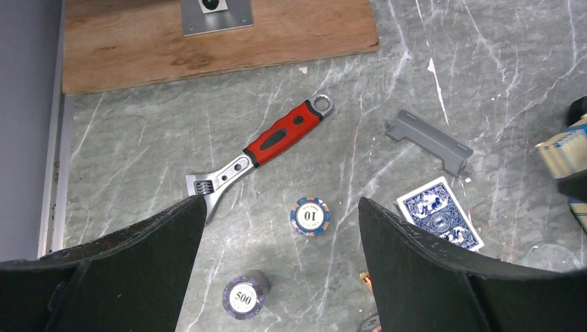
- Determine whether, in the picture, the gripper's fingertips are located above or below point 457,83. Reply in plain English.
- The gripper's fingertips appear below point 457,83 in the picture.
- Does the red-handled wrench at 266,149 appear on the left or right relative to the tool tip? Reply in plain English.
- Pretty sure it's left.
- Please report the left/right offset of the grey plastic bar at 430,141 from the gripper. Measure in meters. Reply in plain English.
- Looks like 0.180 meters to the right.
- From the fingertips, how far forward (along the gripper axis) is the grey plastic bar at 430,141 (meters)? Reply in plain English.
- Roughly 0.187 meters ahead of the tips.
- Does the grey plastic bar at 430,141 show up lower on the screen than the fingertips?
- No.
